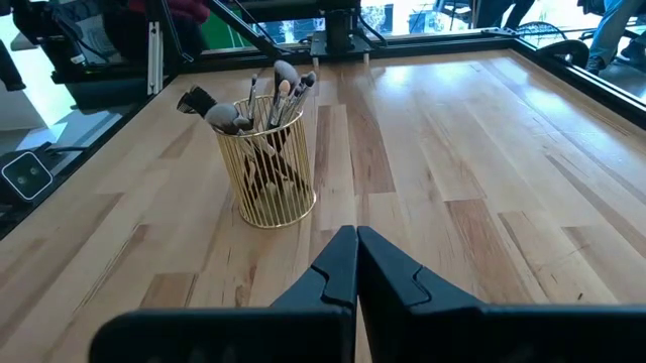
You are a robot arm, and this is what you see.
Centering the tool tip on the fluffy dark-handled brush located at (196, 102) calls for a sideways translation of 0.116 metres to the left.
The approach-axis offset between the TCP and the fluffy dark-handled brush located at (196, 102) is 0.166 metres.
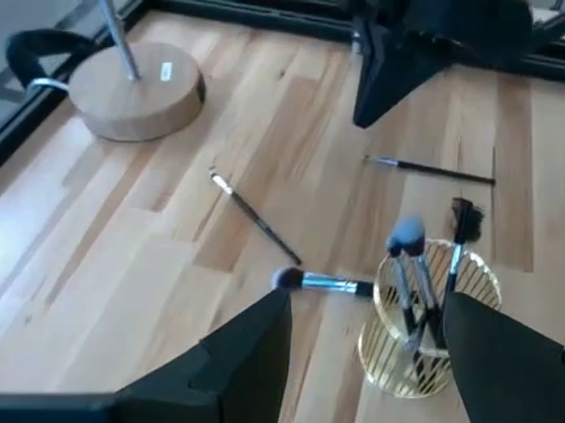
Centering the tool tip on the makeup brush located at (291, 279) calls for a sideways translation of 0.050 metres to the left.
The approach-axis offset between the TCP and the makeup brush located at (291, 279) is 0.234 metres.
